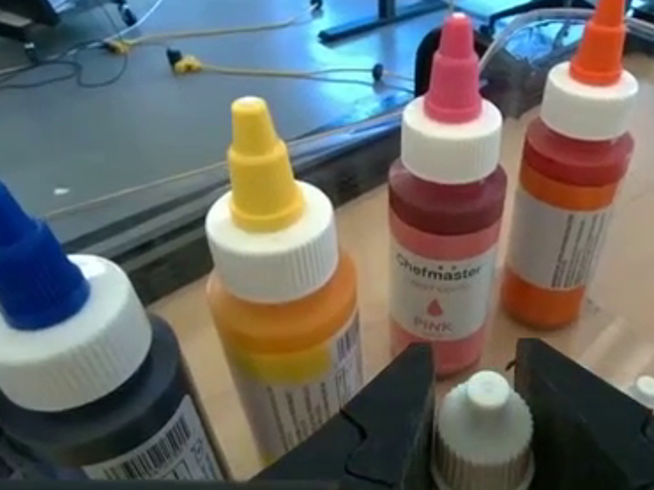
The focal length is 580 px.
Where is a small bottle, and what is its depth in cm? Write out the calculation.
Location: (580, 142)
Endpoints: (523, 144), (626, 170)
Apparent span = sqrt((626 - 523)^2 + (170 - 144)^2) = 106 px
Real span: about 3.3 cm
Distance from the camera = focal length * real span / apparent span = 580 * 3.3 / 106 = 18.1 cm
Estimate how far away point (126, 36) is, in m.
2.46
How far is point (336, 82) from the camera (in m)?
2.13
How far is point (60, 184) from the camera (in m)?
1.66
